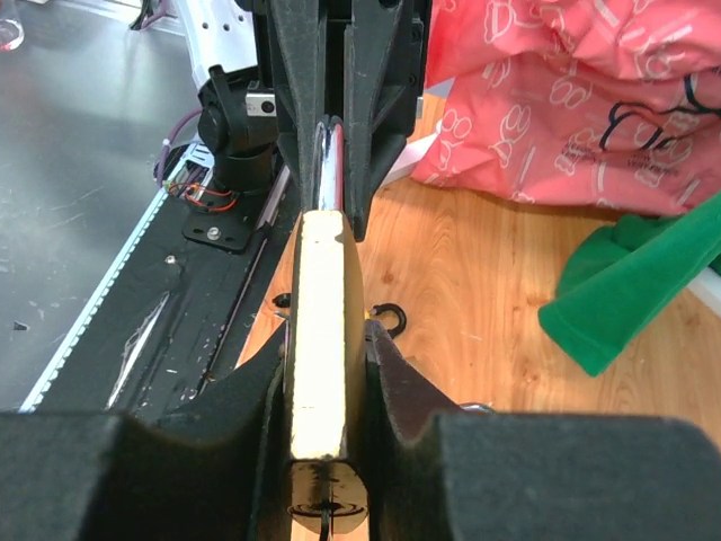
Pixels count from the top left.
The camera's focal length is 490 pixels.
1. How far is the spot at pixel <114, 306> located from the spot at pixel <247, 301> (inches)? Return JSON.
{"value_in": 4.8}
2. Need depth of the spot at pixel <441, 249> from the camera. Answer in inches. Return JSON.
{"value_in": 21.8}
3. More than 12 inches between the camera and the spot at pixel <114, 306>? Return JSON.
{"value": true}
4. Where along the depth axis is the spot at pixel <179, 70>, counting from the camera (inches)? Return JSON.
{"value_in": 26.2}
